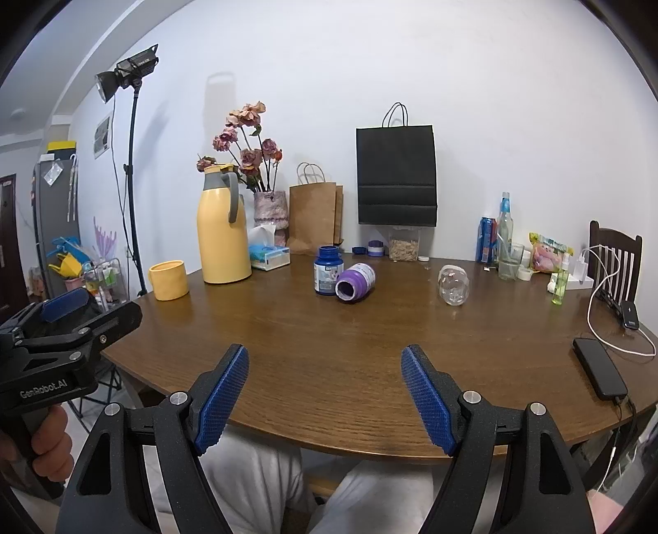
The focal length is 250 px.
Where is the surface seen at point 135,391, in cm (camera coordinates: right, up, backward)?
(-42.3, -25.2, -40.5)

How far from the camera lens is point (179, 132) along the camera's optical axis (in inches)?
39.65

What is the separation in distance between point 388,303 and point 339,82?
0.846m

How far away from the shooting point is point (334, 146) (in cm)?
84.8

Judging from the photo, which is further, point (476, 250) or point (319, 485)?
point (476, 250)

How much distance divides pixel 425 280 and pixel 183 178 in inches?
47.81

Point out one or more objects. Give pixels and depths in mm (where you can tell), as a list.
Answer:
- yellow mug (168,280): 509 mm
- brown wooden table (329,328): 408 mm
- clear glass cup (454,285)
- phone (600,374)

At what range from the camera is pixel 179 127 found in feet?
3.285

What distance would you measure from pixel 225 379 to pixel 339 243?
0.830 metres

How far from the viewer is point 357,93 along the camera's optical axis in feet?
2.460

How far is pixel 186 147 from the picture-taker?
3.363ft

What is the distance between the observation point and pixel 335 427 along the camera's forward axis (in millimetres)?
214

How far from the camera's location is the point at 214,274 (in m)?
0.614

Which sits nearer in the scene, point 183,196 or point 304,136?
point 304,136

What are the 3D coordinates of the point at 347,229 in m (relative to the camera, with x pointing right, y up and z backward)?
(0.086, 0.189, -0.938)

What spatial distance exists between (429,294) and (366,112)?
2.272 feet

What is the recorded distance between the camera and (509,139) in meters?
0.632

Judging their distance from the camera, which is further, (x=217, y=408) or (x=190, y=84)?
(x=190, y=84)
